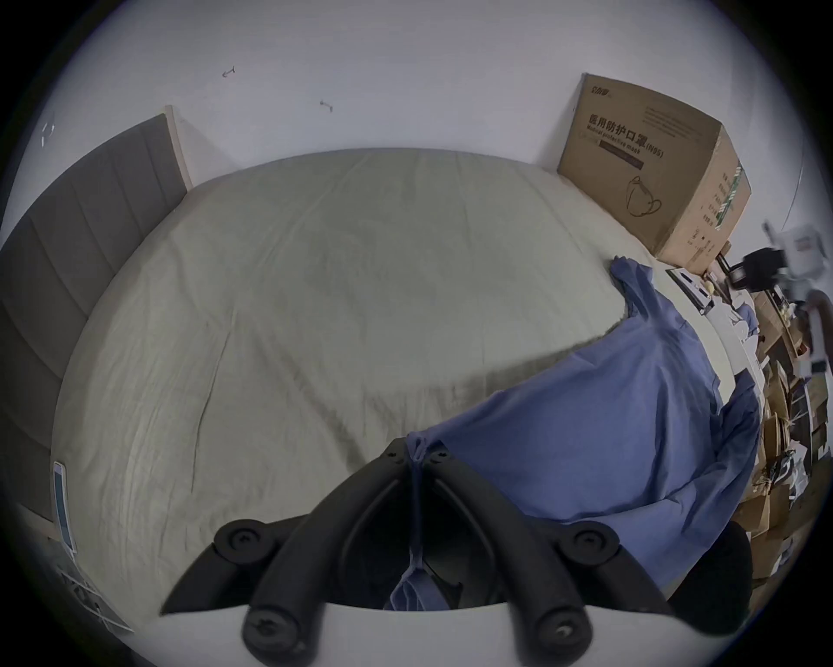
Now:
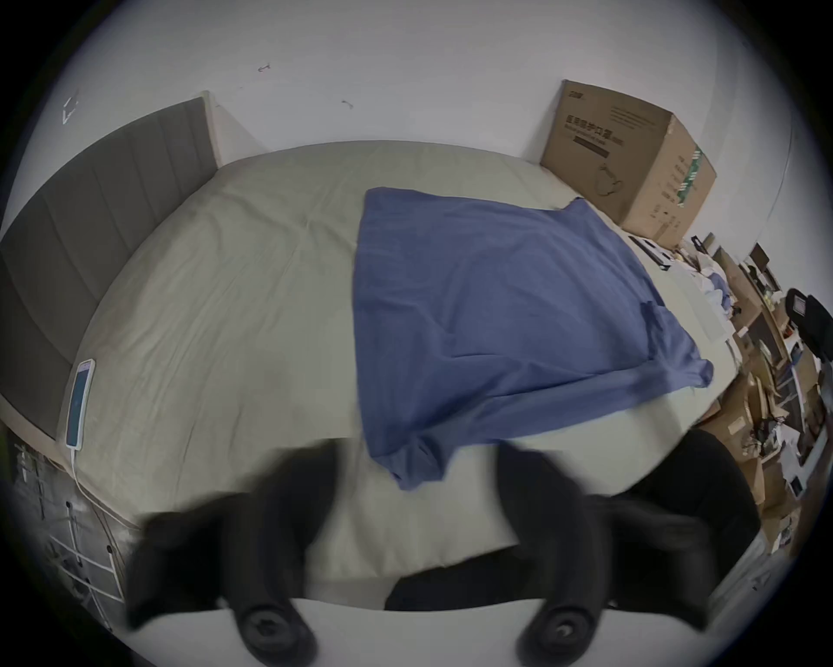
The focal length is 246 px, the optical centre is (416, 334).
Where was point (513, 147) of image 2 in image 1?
[526, 151]
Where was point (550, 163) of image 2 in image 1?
[569, 170]
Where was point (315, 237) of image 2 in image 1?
[238, 347]
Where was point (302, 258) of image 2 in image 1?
[219, 395]
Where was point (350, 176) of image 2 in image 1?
[312, 209]
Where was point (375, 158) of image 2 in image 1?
[354, 176]
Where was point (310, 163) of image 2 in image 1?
[273, 188]
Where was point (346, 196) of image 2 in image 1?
[296, 251]
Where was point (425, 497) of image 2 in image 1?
out of view
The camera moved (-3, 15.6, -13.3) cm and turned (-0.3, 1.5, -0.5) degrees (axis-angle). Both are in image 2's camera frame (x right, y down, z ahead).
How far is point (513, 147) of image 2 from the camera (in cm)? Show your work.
Same point in image 1: (526, 151)
Lens distortion: too large to triangulate
Depth by eye: about 88.6 cm
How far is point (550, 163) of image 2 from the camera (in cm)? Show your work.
Same point in image 1: (569, 170)
Lens distortion: too large to triangulate
Depth by eye: about 88.3 cm
